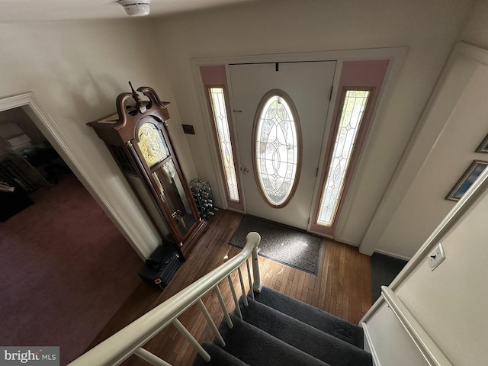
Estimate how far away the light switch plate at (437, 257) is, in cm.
90.5
